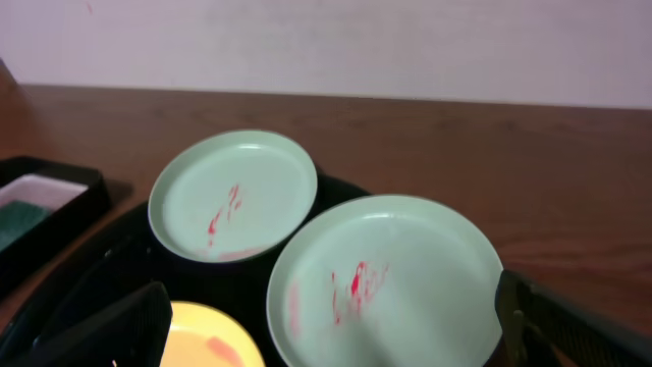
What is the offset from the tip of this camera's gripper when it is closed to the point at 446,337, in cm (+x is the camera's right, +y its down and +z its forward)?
(8.9, 7.7, 14.1)

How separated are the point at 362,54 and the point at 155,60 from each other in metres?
0.424

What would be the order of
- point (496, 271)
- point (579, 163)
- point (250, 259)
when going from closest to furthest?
point (496, 271) < point (250, 259) < point (579, 163)

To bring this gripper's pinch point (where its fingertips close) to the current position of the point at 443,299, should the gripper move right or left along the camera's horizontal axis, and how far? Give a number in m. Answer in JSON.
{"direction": "right", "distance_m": 0.095}

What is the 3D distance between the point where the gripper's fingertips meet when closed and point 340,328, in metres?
0.179

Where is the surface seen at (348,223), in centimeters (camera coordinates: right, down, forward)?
(2.5, 4.1, 32.6)

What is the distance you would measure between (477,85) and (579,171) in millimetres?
212

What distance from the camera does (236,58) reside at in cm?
62.0

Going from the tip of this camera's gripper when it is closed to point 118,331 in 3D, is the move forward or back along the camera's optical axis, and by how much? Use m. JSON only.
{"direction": "back", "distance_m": 0.021}

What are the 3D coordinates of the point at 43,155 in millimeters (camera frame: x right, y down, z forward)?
(-450, -43, 526)

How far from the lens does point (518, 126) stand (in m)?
0.486

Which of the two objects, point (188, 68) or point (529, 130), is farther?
point (188, 68)

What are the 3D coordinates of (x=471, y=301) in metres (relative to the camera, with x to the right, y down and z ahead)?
(0.113, 0.091, 0.250)

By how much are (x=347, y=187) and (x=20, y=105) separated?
772 mm

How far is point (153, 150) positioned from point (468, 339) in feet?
1.601

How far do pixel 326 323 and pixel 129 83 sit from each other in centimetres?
70.8

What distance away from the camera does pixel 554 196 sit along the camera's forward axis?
0.365 m

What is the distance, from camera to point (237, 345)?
0.801 feet

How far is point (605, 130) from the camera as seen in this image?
1.504 feet

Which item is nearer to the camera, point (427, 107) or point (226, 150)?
point (226, 150)

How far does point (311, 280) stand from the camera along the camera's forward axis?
289 mm

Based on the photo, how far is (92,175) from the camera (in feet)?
1.337

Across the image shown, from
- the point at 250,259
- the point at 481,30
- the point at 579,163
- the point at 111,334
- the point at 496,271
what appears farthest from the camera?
the point at 481,30

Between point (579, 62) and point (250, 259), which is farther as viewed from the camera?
point (579, 62)

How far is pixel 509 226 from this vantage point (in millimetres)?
337

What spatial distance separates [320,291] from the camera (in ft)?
0.921

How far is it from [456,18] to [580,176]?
278 mm
